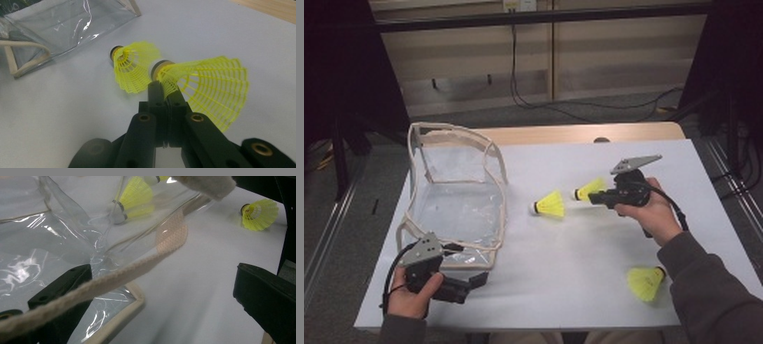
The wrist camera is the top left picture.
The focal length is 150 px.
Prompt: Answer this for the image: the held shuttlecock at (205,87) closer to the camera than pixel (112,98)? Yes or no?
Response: Yes

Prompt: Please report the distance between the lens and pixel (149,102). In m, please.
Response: 0.082 metres

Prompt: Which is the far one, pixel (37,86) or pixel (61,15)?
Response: Pixel (61,15)

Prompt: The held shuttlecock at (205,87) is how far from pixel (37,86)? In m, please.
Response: 0.241 metres

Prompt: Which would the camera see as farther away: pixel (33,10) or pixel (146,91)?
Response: Pixel (33,10)

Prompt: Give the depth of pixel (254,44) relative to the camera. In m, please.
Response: 0.215 metres

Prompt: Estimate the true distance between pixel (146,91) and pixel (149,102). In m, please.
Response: 0.108 metres

